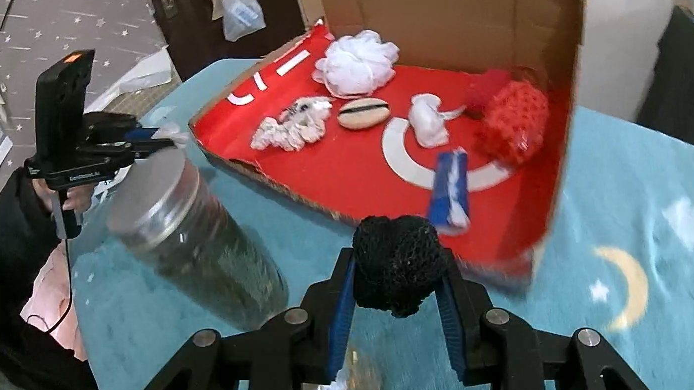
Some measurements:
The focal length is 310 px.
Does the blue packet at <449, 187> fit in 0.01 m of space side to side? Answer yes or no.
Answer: No.
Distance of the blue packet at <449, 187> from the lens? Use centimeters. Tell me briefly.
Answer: Seen from the camera, the blue packet at <449, 187> lies at a depth of 22.3 cm.
